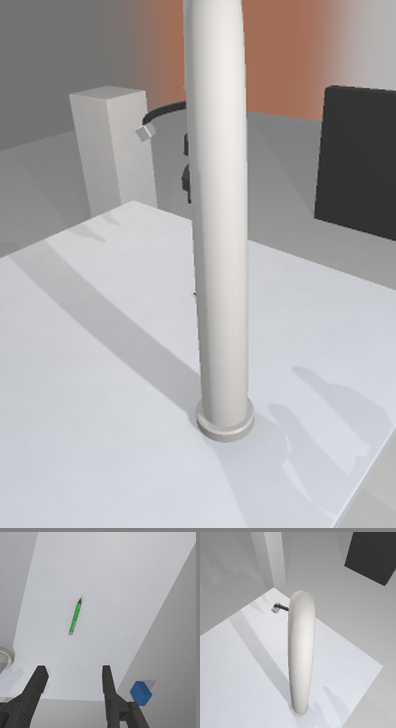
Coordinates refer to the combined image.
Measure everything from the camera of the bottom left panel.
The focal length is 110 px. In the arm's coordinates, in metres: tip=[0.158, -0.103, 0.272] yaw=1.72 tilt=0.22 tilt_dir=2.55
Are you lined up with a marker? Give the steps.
Marker: at (75, 617)
Going straight down, the gripper lands at: (74, 612)
Error right in the image ≈ 0.001 m
Error up in the image ≈ -0.015 m
Image right, in the arm's axes = (cos(yaw), sin(yaw)) = (cos(1.72), sin(1.72)) = (-0.149, 0.989)
Image up, in the arm's axes = (-sin(yaw), cos(yaw)) = (-0.989, -0.149)
Move = error right × image right + error up × image up = 0.001 × (-0.149, 0.989) + (-0.015) × (-0.989, -0.149) = (0.015, 0.003) m
Target = tip + move = (0.158, -0.103) + (0.015, 0.003) = (0.173, -0.100) m
Length of the move = √(0.015² + 0.003²) = 0.015 m
Lined up (within 0.02 m)? 0.015 < 0.02, so yes
